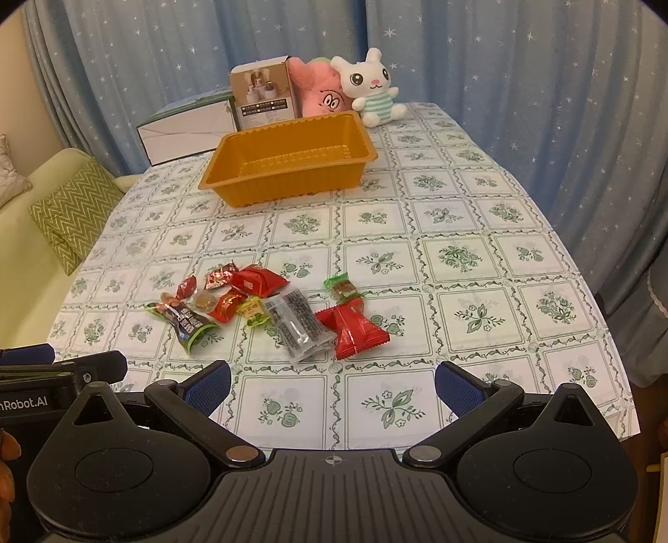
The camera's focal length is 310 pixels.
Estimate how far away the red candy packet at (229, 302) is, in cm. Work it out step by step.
Actual span ≈ 4.1 cm
Edge pixels: (216, 320), (238, 291)
Apparent span = √((238 − 216)² + (320 − 291)²) = 36 px
Depth = focal length × actual span ÷ apparent span = 310 × 4.1 ÷ 36 = 35.3 cm
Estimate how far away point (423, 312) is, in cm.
31.7
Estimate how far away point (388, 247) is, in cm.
38.4
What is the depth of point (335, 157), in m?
0.548
